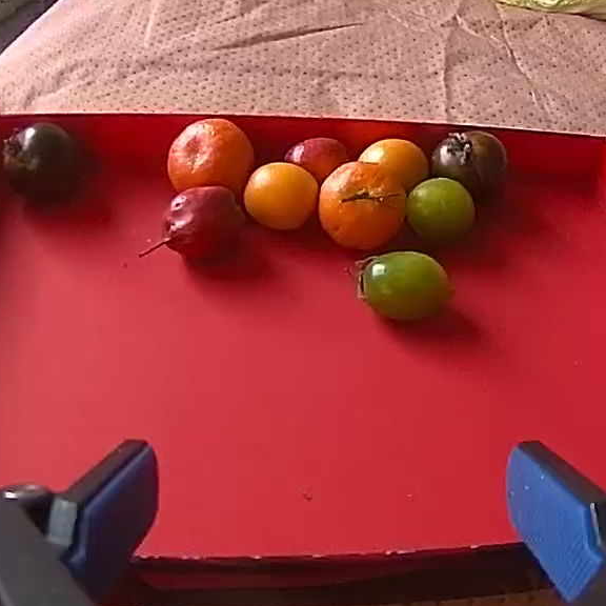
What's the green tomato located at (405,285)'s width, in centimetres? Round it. 4 centimetres.
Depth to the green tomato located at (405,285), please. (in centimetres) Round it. 31 centimetres.
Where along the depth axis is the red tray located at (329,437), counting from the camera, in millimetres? 273 millimetres.
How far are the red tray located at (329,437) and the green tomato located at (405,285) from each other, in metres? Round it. 0.07 metres.
